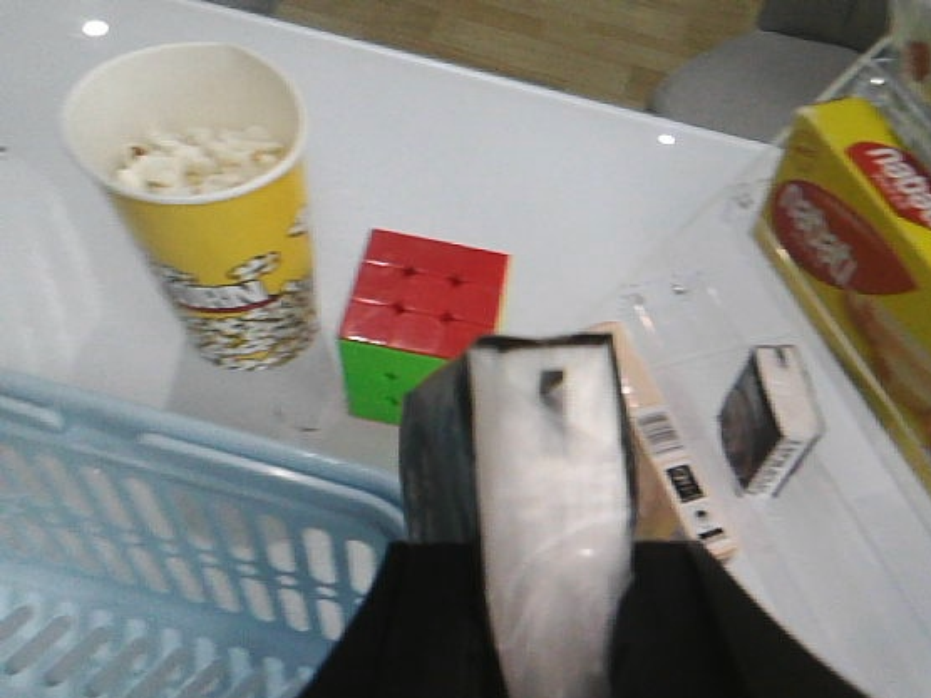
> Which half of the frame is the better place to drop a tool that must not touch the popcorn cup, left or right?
right
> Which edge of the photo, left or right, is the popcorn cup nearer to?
left
